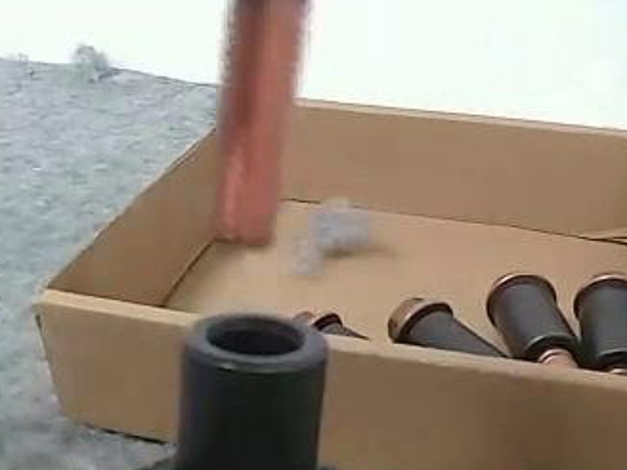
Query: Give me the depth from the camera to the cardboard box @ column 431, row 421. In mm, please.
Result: around 194 millimetres
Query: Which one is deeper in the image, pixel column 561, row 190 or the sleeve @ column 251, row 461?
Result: pixel column 561, row 190
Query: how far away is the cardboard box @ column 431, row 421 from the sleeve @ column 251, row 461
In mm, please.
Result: around 99 millimetres
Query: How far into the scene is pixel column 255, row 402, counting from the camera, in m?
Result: around 0.101 metres
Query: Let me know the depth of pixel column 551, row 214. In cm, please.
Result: around 32.0 centimetres
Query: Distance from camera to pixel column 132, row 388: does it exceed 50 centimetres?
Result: no
